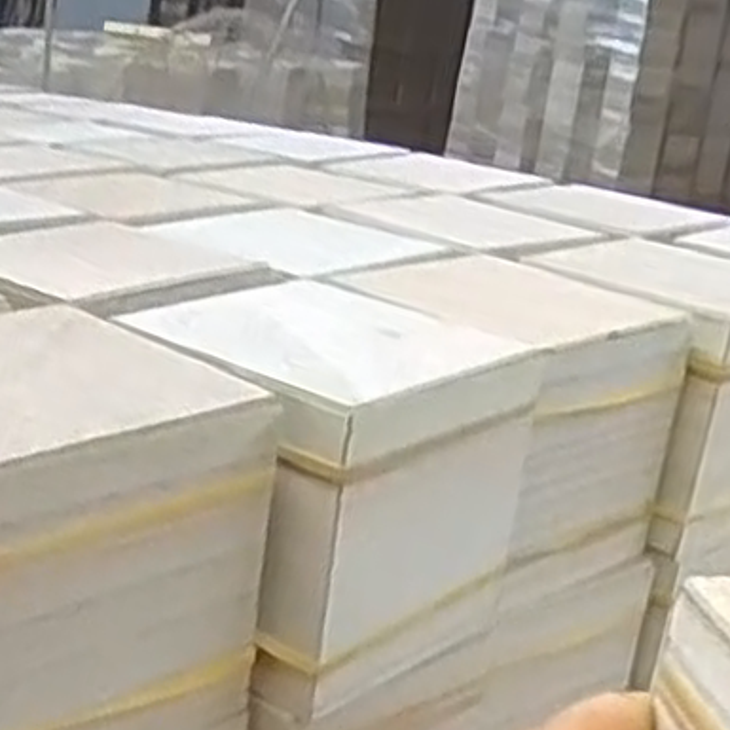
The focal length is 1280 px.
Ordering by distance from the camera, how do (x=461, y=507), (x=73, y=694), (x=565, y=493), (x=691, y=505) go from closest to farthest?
1. (x=73, y=694)
2. (x=461, y=507)
3. (x=565, y=493)
4. (x=691, y=505)

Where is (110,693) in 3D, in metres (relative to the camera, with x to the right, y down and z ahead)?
(-0.060, 0.078, 0.295)

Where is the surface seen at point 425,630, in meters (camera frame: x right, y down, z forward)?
(0.017, 0.077, 0.371)

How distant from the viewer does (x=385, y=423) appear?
1.046ft

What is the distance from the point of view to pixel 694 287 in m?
0.471

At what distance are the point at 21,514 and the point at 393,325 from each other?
0.486 feet

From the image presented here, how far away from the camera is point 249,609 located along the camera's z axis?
12.84 inches

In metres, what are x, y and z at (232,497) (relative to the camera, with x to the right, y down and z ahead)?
(-0.032, 0.032, 0.307)

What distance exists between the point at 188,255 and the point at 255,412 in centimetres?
14.6

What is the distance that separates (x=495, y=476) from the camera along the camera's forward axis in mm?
374

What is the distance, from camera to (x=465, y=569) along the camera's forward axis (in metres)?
0.377

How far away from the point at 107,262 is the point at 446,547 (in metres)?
0.151

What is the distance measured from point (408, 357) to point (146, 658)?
107 millimetres

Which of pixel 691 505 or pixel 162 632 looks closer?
pixel 162 632

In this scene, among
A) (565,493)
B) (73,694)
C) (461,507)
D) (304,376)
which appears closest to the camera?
(73,694)

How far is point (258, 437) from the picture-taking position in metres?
0.307

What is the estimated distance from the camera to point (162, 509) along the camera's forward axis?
29.0cm

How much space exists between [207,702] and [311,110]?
2.682 meters

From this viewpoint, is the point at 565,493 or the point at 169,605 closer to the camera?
the point at 169,605

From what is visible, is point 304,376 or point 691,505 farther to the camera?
point 691,505

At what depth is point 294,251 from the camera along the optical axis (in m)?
0.464

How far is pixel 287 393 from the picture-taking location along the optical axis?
313 millimetres

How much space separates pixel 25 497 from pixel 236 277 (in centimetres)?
17.2
